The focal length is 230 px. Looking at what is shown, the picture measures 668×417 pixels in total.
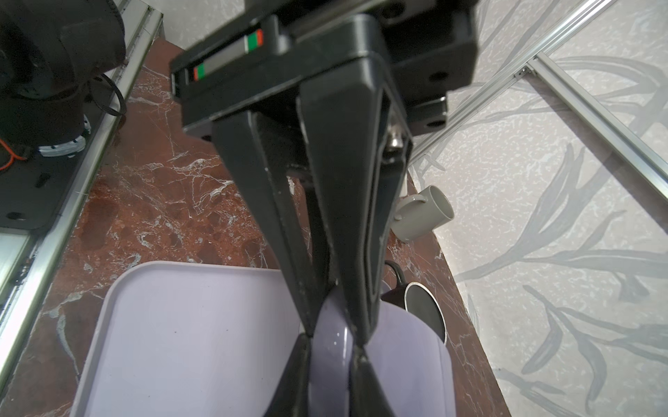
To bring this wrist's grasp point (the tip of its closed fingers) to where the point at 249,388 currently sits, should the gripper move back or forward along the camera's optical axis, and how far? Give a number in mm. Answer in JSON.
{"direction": "forward", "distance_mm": 137}

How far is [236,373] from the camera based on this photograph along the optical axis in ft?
0.757

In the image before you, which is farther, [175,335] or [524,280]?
[524,280]

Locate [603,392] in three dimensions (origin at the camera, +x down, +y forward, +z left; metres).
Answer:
(0.303, 0.418, -0.496)

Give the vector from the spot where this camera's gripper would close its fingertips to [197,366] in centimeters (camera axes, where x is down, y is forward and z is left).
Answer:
(8.3, 12.0, 11.6)

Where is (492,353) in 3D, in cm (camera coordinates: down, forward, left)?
(31.5, 54.9, -39.2)

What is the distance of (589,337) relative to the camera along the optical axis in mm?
443

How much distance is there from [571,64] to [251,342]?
2.709ft

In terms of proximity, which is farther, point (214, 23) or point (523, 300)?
point (523, 300)

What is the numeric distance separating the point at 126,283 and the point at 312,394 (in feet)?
0.741

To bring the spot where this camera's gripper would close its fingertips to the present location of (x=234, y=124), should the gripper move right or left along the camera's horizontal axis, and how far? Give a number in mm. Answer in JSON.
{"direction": "left", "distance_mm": 26}

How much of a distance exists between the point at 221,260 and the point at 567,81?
759 millimetres

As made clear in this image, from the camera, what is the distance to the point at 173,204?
0.274 meters

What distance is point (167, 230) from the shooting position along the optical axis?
0.845ft

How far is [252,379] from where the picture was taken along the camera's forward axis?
0.775ft

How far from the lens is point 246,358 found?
0.242 meters

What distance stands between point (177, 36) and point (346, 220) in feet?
1.896

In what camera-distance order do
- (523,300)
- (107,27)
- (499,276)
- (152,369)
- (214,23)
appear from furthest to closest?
(499,276), (523,300), (214,23), (152,369), (107,27)

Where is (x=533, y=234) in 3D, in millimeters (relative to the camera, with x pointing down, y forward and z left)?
(52, 534, -473)

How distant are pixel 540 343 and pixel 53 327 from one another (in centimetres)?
75.0

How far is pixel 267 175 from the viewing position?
72 mm

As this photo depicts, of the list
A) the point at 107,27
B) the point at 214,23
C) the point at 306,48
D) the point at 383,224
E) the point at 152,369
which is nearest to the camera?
the point at 306,48

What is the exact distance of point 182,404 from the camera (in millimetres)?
197

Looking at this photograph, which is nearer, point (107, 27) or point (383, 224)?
point (383, 224)

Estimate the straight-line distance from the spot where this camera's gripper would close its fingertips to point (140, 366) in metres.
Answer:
0.193

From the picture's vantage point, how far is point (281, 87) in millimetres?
63

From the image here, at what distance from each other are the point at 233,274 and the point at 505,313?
613 millimetres
